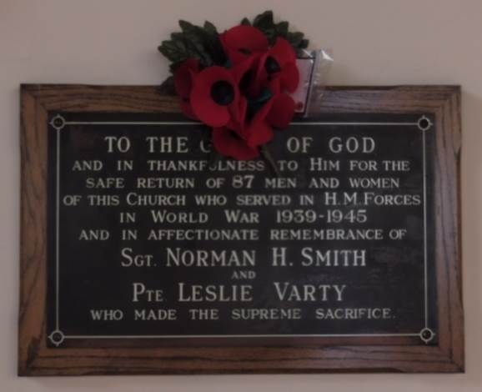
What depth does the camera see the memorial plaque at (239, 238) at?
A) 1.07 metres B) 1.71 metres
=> B) 1.71 metres
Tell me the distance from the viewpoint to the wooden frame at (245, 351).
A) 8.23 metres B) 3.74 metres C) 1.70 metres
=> C) 1.70 metres
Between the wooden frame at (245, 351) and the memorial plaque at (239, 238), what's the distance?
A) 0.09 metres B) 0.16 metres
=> B) 0.16 metres
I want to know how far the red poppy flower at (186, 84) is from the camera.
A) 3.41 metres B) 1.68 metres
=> B) 1.68 metres
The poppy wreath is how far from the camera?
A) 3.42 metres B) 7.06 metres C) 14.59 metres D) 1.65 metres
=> D) 1.65 metres
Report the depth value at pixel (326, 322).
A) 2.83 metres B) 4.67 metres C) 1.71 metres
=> C) 1.71 metres
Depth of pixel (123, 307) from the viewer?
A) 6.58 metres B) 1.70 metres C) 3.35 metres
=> B) 1.70 metres
